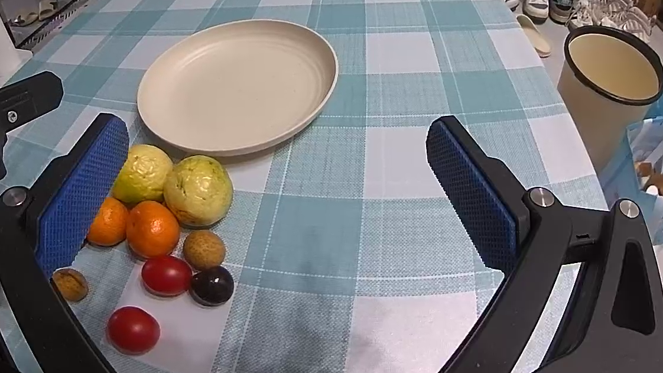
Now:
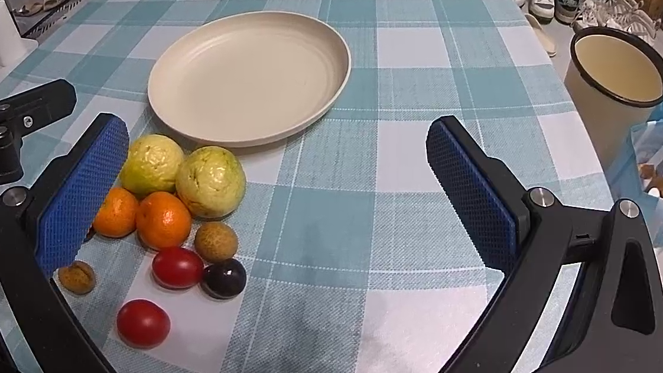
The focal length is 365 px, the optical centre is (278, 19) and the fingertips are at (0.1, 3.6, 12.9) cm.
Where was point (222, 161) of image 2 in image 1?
[208, 170]
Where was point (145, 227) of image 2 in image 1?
[134, 236]
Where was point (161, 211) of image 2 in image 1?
[149, 220]
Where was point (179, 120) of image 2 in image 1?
[168, 130]
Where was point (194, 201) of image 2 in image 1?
[181, 210]
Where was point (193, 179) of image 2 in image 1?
[180, 189]
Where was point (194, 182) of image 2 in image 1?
[181, 191]
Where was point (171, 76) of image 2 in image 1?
[160, 86]
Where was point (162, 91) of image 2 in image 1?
[151, 102]
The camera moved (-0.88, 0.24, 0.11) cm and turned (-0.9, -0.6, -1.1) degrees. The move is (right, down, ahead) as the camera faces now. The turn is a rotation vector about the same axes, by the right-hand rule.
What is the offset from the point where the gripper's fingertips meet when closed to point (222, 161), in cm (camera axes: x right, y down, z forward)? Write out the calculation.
In image 1: (208, 170)
Lens distortion: too large to triangulate
Estimated depth: about 22.7 cm
Right of the camera: about -3.7 cm
Down from the camera: about 9.4 cm
Offset = (right, down, depth) - fingertips = (-3.7, 9.4, 22.7) - (0.1, 3.6, 12.9) = (-3.8, 5.8, 9.8) cm
Between the fingers? no
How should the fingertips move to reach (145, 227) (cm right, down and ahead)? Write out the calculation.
In image 1: (134, 236)
Lens distortion: too large to triangulate
Estimated depth: about 20.0 cm
Right of the camera: about -8.8 cm
Down from the camera: about 13.7 cm
Offset = (right, down, depth) - fingertips = (-8.8, 13.7, 20.0) - (0.1, 3.6, 12.9) = (-8.9, 10.1, 7.1) cm
Between the fingers? no
